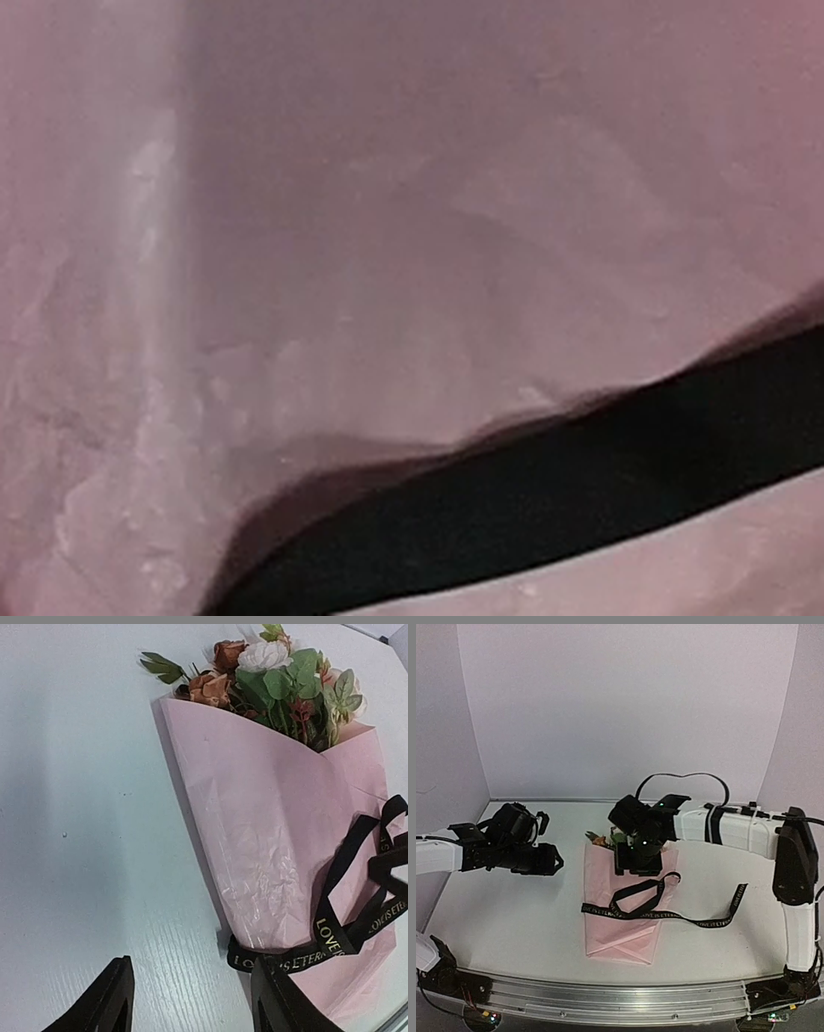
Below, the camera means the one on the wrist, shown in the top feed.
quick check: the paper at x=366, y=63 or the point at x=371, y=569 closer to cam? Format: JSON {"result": "paper at x=366, y=63"}
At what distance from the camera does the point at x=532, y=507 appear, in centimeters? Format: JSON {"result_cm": 16.7}
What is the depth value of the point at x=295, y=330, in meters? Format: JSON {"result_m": 0.162}
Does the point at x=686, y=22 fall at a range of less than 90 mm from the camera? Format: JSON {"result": false}
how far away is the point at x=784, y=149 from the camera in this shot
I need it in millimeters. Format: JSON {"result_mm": 146}
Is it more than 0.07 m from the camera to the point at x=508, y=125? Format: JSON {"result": true}
